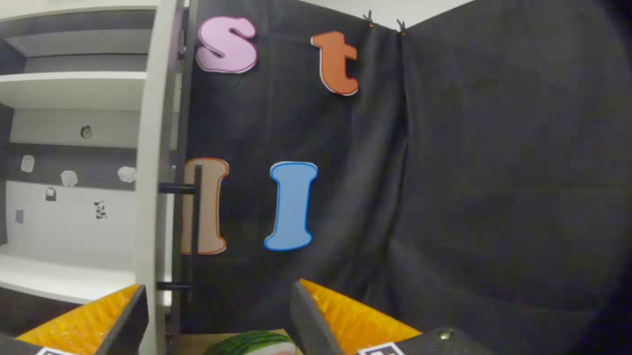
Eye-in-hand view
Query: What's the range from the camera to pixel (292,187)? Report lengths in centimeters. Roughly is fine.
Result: around 92 centimeters
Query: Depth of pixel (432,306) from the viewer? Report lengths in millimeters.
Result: around 846 millimeters
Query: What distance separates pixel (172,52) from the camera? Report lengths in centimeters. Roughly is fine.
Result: around 20 centimeters
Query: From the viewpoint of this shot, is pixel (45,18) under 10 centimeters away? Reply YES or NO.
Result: NO
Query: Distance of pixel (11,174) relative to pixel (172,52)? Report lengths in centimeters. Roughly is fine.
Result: around 72 centimeters
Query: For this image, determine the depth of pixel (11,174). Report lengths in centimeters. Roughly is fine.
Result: around 44 centimeters
